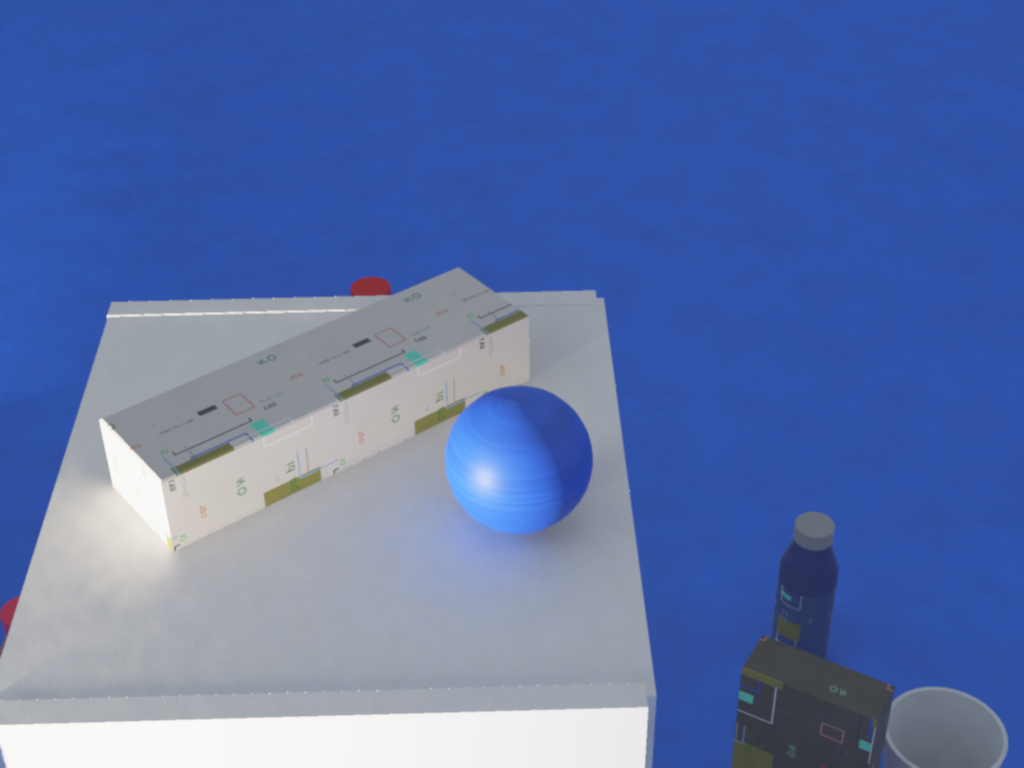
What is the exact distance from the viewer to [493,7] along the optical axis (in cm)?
233.6

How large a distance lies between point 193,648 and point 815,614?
2.484ft

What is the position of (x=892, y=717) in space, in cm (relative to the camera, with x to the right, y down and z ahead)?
(27.0, 23.7, 112.6)

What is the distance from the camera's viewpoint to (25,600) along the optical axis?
59.1cm

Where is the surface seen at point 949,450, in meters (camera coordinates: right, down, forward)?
(0.413, 0.063, 1.498)

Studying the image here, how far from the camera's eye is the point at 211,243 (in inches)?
71.34

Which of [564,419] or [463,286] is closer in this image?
[564,419]

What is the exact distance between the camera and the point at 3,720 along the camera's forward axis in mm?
544

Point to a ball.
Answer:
[519,459]

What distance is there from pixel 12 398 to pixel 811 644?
2.705ft

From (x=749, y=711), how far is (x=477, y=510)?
1.741 ft

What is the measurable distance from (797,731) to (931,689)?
139mm

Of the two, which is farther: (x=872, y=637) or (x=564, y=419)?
(x=872, y=637)

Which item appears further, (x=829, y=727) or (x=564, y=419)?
(x=829, y=727)

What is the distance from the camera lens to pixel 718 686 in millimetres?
1263

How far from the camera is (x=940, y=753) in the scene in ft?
3.809

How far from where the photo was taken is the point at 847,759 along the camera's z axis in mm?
1042

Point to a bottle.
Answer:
[807, 586]

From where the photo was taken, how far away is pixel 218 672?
1.840ft
